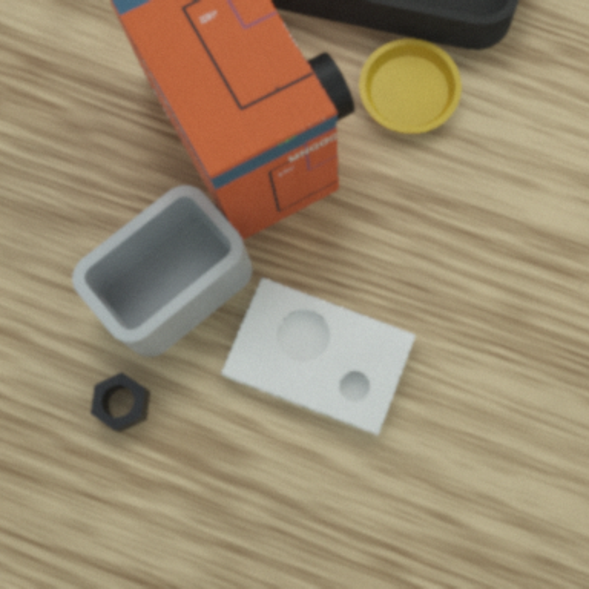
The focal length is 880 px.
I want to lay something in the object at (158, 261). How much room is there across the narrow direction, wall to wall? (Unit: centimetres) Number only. 3.9
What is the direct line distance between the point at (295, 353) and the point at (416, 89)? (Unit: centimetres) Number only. 16.7
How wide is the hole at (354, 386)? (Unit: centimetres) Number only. 1.6
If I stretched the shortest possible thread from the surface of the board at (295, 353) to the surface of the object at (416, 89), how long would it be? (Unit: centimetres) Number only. 10.5
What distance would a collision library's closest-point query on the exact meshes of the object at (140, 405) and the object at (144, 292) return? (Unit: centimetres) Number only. 1.3
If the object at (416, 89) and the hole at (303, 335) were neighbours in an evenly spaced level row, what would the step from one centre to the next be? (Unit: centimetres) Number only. 15.5
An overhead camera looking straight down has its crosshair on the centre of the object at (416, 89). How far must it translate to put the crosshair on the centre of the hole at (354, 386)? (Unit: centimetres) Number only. 17.3
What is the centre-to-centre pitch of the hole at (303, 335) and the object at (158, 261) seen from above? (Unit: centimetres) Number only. 7.6
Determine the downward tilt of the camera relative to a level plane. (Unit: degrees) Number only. 76
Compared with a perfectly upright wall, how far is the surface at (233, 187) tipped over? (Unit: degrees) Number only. 0
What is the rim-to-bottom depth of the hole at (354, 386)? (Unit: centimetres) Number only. 0.8
